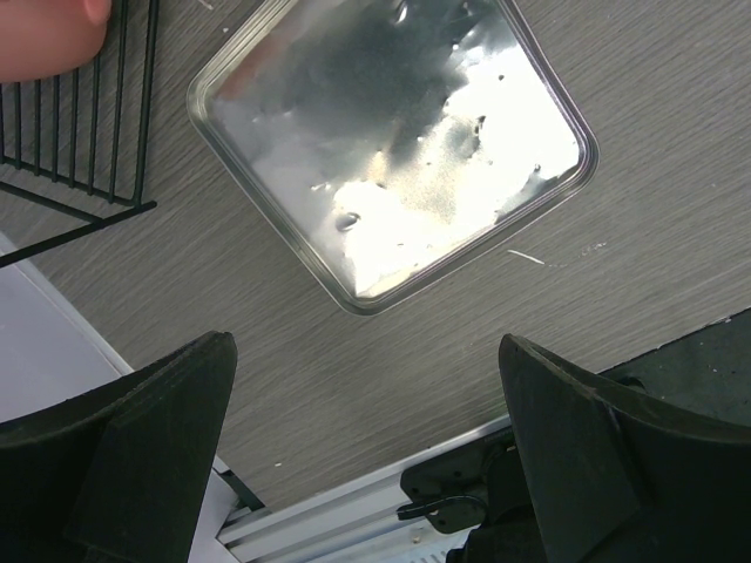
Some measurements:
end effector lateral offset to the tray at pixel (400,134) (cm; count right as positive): 1.9
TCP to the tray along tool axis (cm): 16.1
